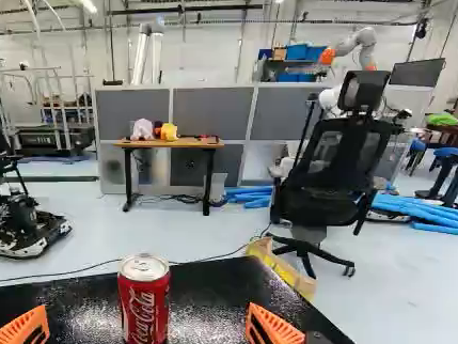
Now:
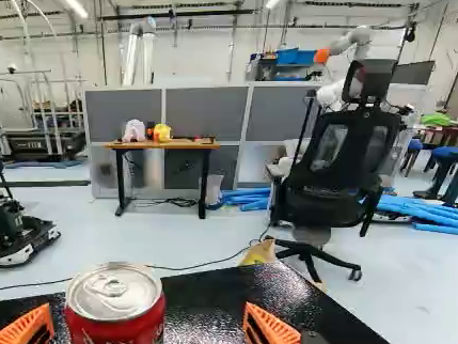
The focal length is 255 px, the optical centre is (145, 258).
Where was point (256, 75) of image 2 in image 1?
[262, 75]
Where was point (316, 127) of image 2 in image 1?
[314, 132]
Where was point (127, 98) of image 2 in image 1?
[136, 98]
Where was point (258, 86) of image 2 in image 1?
[264, 86]
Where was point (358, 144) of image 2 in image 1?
[351, 149]
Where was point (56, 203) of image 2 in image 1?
[65, 198]
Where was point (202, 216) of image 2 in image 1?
[206, 213]
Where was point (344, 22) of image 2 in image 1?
[354, 18]
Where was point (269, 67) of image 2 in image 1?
[275, 68]
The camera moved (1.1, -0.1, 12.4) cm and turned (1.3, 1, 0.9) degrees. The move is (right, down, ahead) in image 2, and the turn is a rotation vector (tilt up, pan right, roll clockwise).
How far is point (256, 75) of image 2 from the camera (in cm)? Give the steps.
In image 1: (262, 75)
Lens distortion: small
Corrected for the turn = (262, 75) rotated by (-1.3, -1, -0.9) degrees = (252, 83)
Parallax in y = 83 - 75 = 8 px, too small to triangulate
Depth ≈ 245.3 cm
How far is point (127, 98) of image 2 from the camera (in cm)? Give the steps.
In image 1: (136, 98)
Lens distortion: small
Corrected for the turn = (136, 98) rotated by (-1.3, -1, -0.9) degrees = (129, 106)
Parallax in y = 106 - 98 = 8 px, too small to triangulate
Depth ≈ 251.8 cm
